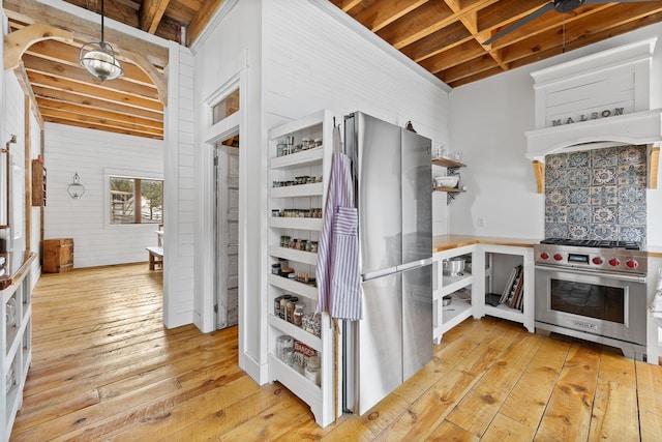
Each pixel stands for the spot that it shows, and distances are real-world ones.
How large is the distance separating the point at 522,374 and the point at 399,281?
4.09 ft

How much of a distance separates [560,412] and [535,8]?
3.15 m

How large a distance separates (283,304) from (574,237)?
10.5 ft

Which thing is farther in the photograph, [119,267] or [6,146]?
[119,267]

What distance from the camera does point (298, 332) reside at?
199 cm

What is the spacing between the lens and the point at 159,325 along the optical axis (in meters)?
3.25

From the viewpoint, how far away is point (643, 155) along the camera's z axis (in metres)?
2.87

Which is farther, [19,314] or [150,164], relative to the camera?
[150,164]

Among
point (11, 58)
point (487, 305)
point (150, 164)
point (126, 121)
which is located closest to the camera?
point (11, 58)

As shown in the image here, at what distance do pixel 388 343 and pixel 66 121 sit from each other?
7644mm

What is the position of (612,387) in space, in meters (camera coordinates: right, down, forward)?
(1.96, 1.16, 2.09)

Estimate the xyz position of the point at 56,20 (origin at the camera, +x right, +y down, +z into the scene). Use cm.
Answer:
(-242, -177, 266)

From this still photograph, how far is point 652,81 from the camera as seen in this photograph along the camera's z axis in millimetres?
2889

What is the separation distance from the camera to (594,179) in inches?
124

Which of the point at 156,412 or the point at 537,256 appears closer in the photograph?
the point at 156,412

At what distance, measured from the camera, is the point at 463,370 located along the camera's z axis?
234 cm

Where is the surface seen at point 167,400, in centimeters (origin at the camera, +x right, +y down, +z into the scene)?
(-108, 118, 198)

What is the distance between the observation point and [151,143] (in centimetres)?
738

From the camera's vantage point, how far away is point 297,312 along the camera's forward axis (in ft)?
6.68

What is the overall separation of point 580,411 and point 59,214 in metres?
8.48

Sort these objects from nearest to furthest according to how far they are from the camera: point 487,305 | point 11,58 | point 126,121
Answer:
point 11,58 → point 487,305 → point 126,121

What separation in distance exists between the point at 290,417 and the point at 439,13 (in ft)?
11.5

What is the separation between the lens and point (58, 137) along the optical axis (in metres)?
6.19
